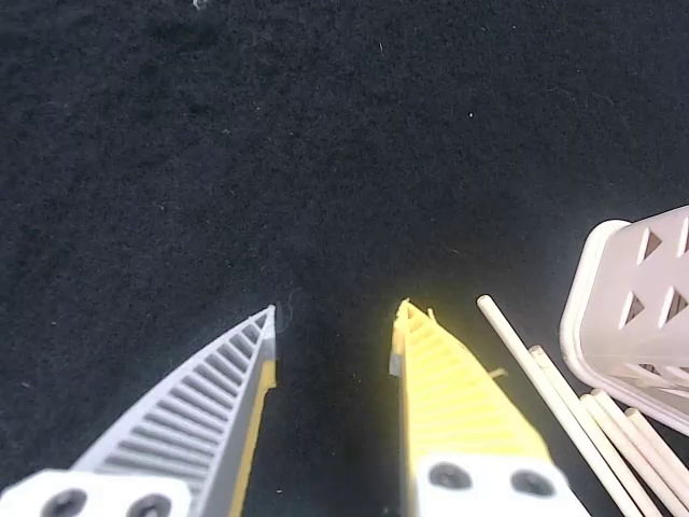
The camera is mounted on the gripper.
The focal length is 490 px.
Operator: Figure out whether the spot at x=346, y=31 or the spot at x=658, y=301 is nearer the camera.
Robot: The spot at x=658, y=301 is in front.
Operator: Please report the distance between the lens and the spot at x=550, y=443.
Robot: Maybe 182 millimeters.
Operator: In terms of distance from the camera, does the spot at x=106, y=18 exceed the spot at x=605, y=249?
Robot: No
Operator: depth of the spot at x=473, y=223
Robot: It's 193 millimeters away.
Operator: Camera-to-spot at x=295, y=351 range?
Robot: It's 166 millimeters away.
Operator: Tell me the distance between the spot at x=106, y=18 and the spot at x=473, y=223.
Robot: Estimated: 151 millimeters.
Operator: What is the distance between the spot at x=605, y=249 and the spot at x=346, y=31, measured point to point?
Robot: approx 135 millimeters
